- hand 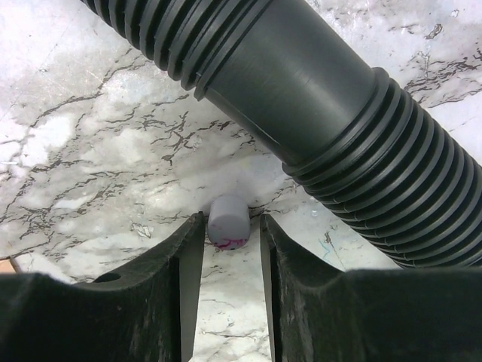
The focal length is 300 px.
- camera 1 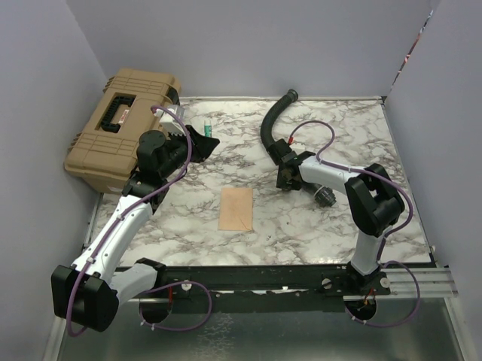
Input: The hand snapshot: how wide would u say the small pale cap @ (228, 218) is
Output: 0.019 m.
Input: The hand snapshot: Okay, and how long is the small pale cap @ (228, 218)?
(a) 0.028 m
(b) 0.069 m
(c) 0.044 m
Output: a
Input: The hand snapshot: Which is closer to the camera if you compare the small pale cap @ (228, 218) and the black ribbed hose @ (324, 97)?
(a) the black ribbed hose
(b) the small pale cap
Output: a
